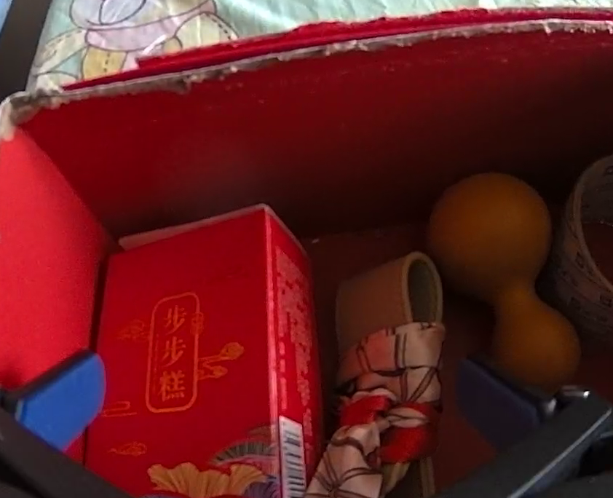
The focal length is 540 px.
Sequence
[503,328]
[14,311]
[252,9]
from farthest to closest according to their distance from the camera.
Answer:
[252,9], [503,328], [14,311]

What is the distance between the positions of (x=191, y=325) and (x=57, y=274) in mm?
52

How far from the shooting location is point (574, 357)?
0.198 meters

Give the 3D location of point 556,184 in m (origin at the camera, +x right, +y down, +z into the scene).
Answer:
(0.118, -0.029, 0.237)

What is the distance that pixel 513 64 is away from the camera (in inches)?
6.67

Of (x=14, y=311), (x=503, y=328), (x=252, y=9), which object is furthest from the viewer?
(x=252, y=9)

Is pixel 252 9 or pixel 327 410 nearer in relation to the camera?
pixel 327 410

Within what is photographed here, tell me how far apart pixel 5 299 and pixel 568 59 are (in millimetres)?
202

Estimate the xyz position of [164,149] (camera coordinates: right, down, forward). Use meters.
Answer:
(-0.051, -0.036, 0.190)

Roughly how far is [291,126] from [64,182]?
9.1cm

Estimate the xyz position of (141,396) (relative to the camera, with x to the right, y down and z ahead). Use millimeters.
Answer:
(-58, 53, 183)

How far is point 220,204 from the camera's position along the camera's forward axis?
0.737 feet

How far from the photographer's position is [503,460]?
75 mm

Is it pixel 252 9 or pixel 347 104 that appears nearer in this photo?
pixel 347 104

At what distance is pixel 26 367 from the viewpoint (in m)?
0.153

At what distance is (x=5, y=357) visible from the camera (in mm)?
142

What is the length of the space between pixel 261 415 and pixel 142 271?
0.083 meters

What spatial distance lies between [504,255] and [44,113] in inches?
6.98

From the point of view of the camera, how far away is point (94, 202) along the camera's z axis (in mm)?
213

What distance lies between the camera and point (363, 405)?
0.598 ft

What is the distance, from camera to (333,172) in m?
0.215

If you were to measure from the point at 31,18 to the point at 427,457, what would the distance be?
2.093ft

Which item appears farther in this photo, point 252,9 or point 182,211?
point 252,9
